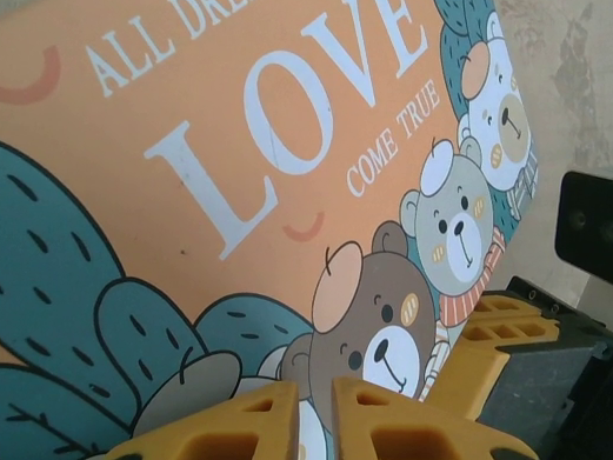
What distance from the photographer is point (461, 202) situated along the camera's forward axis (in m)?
0.142

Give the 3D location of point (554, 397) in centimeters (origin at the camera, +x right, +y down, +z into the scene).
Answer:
(9.0, 6.1, 16.4)

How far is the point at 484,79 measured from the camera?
0.488 ft

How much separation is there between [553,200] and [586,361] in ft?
0.838

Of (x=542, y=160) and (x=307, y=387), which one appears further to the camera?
(x=542, y=160)

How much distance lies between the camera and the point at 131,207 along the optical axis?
0.241ft

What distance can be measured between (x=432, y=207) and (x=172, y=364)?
0.085 m

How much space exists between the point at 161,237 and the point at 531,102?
0.344 m

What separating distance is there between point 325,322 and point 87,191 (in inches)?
2.29

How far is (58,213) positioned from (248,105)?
0.129ft

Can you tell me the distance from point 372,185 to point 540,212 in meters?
0.304

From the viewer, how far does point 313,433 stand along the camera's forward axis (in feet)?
0.339

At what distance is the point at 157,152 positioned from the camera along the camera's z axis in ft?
0.249

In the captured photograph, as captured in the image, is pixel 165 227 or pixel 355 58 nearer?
pixel 165 227

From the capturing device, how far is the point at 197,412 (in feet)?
0.273

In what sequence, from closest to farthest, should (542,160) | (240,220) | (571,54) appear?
(240,220) < (542,160) < (571,54)

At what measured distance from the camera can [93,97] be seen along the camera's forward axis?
69 mm

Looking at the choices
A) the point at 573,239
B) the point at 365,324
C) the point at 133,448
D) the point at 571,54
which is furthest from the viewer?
the point at 571,54

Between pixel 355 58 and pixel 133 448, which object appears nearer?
pixel 133 448

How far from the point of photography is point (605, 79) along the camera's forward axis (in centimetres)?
45.8

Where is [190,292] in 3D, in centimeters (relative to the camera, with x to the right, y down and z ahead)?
(-2.1, 1.1, 8.1)

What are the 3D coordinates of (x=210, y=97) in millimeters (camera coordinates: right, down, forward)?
(-17, -24, 82)

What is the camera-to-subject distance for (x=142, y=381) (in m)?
0.076
